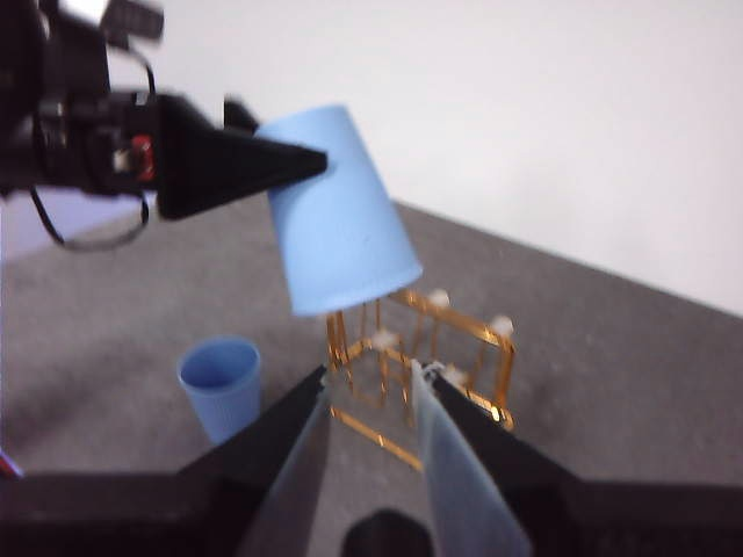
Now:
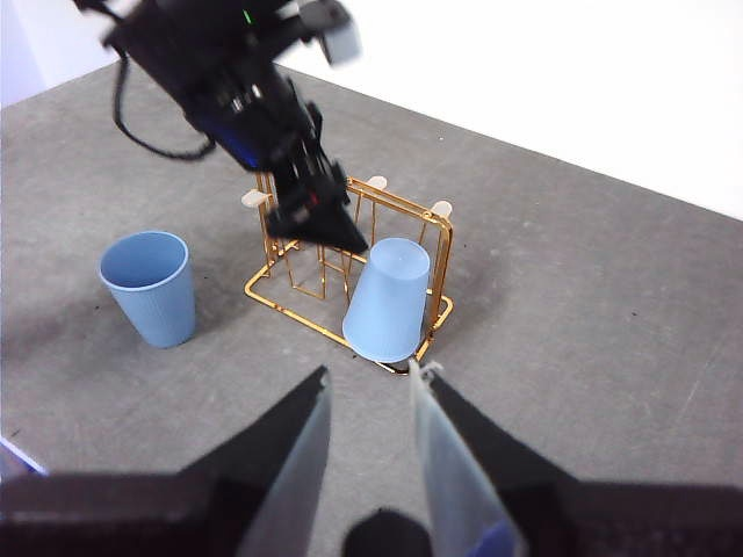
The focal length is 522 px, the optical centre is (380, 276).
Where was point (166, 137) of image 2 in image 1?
[246, 248]
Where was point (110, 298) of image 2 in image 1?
[185, 400]
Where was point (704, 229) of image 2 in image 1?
out of view
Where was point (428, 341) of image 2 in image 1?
hidden
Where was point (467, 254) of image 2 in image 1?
[528, 369]
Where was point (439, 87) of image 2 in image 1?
[498, 205]
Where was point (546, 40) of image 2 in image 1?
[600, 164]
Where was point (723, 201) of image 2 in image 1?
out of view
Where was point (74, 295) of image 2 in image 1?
[153, 394]
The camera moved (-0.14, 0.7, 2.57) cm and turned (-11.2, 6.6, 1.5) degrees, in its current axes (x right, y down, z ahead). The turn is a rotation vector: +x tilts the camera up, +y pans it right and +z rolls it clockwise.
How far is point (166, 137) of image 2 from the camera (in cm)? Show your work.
In image 1: (246, 248)
Lens distortion: small
Corrected for the turn = (246, 248) rotated by (11.2, -6.6, -1.5) degrees = (172, 145)
Shift in y = 145 - 137 = 8 px, too small to triangulate
Depth by eye ≈ 82.8 cm
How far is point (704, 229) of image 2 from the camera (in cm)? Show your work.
In image 1: out of view, so can't triangulate
Depth by eye ≈ 75.4 cm
